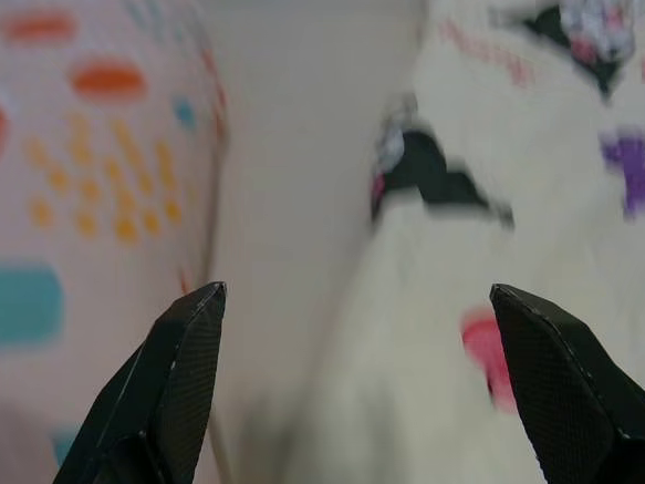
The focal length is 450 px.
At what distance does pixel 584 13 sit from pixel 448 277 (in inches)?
21.65

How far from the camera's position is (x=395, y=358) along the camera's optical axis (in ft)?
1.100

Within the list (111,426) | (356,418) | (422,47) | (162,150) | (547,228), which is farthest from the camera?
(422,47)

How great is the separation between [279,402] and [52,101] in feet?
0.999

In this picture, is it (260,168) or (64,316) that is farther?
(260,168)

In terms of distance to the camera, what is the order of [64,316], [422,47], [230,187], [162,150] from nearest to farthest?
[64,316]
[162,150]
[230,187]
[422,47]

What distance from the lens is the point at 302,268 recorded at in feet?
1.414

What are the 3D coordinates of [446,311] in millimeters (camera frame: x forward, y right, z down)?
(361, 101, 57)

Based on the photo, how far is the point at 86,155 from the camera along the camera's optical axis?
12.82 inches

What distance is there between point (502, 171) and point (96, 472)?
0.478 metres

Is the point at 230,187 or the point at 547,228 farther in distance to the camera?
the point at 230,187

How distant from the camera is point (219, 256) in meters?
0.444

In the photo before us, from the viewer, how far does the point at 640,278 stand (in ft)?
1.288

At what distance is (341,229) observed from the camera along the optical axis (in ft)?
1.512

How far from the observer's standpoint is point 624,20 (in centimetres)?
64.8

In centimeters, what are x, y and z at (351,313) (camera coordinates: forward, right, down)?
(36.9, 2.4, 6.0)

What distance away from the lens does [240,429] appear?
0.338 meters

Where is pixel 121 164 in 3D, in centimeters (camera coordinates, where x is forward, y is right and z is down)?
(32.6, -14.9, -5.7)

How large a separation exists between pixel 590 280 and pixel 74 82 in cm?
47.8

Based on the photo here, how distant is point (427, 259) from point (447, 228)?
0.144 ft

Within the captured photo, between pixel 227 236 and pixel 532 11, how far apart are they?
23.03 inches

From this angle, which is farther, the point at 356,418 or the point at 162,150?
the point at 162,150

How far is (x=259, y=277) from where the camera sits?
0.425 meters
